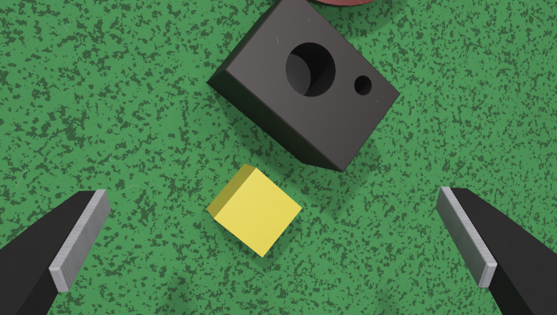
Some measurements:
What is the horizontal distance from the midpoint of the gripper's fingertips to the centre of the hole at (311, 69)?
0.05 m
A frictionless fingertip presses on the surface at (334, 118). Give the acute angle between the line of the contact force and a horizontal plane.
90 degrees
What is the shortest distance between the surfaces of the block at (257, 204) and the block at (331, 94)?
0.02 m
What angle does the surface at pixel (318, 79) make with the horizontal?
90 degrees
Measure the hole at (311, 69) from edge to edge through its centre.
0.02 m
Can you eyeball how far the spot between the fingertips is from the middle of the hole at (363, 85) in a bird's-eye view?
0.06 m
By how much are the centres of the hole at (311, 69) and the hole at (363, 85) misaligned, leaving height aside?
0.02 m
